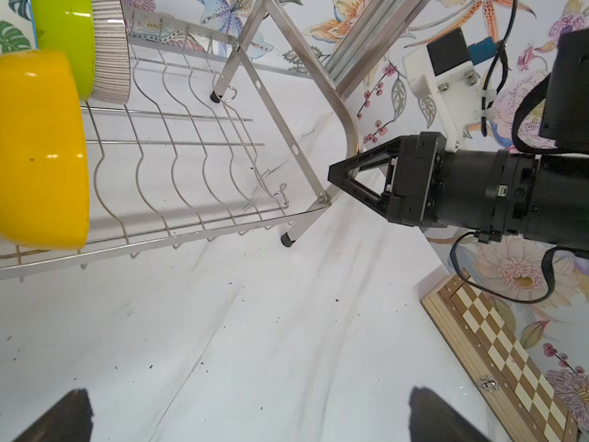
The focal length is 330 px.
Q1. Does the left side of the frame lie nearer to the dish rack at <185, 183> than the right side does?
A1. yes

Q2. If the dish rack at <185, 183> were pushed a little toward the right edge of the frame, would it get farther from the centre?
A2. no

